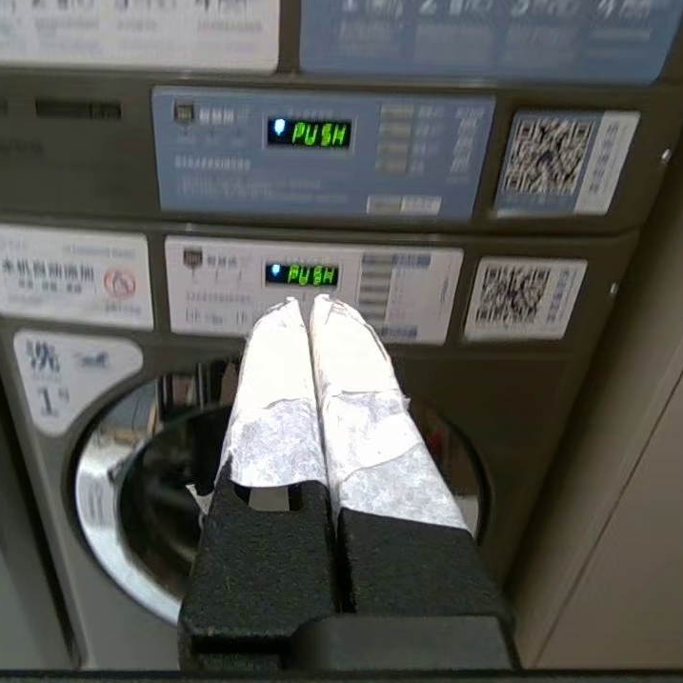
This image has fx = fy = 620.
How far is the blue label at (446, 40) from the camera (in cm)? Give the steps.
Real size ≈ 28.3 cm
Opposite edges: (301, 40), (672, 40)
Size in pixels = 672 - 301 = 371 px
Distance = focal length × real size / size in pixels = 620 × 28.3 / 371 = 47.3 cm
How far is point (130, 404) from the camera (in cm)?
71.2
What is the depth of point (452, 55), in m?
0.480
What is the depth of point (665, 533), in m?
0.753
